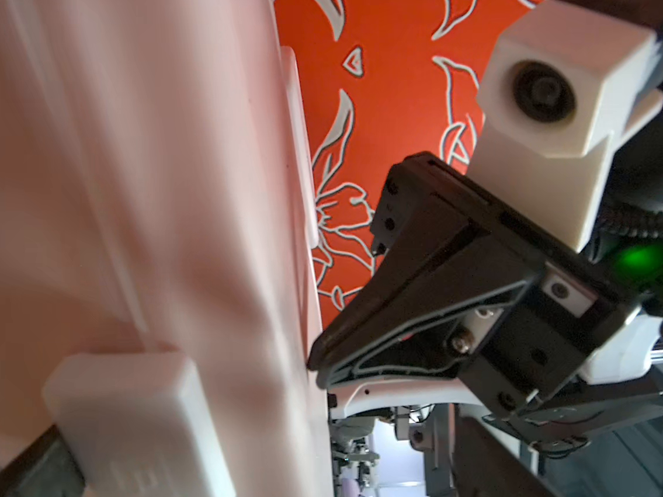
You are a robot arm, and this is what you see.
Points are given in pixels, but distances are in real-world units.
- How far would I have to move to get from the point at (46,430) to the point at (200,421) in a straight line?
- 4.2cm
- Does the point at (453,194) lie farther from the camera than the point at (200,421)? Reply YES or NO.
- YES
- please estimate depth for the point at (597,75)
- 10.6cm
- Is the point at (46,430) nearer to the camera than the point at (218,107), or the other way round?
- the point at (218,107)
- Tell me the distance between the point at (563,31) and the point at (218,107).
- 10.2cm
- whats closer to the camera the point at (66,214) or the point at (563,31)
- the point at (66,214)
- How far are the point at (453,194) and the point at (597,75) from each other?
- 7.0cm
